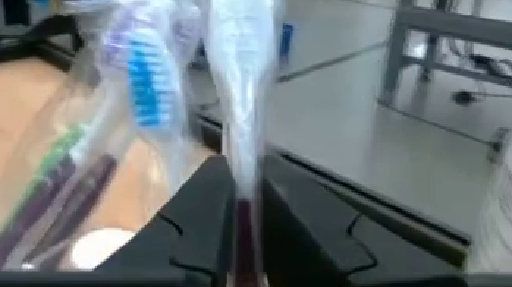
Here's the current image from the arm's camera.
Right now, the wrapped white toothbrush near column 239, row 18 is 4 cm from the gripper tips.
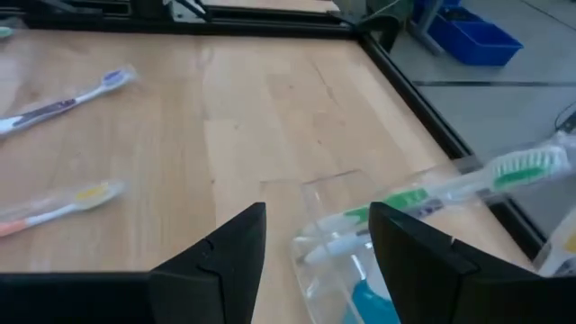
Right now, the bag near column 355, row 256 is 17 cm from the gripper tips.
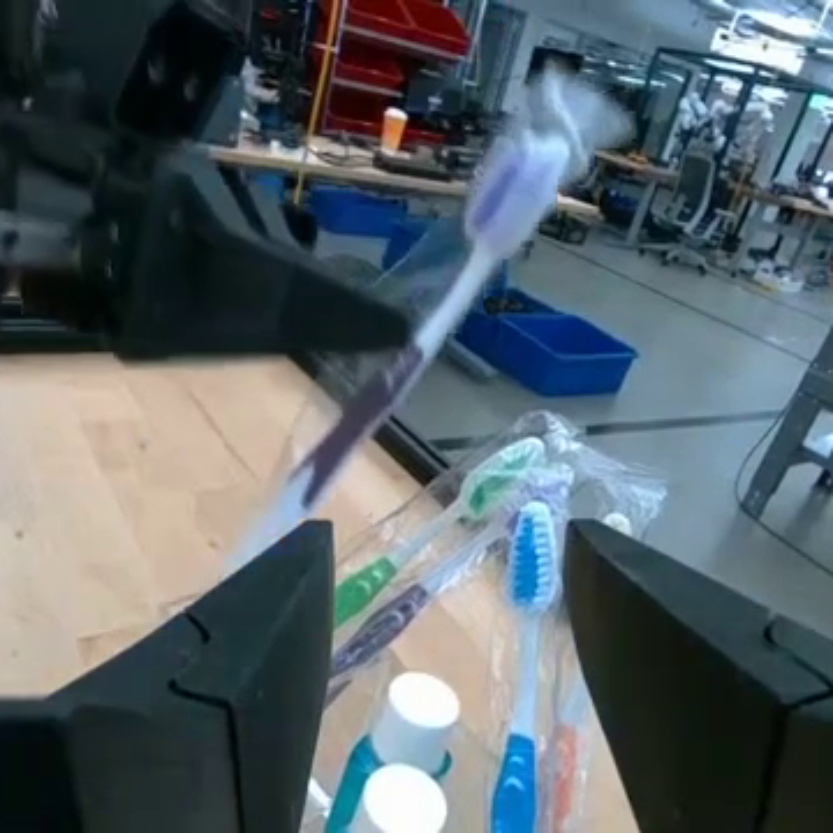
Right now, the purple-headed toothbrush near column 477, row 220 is 11 cm from the gripper tips.
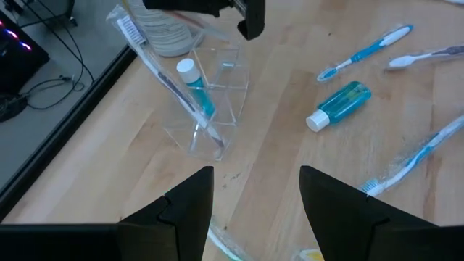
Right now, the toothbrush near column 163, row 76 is 20 cm from the gripper tips.
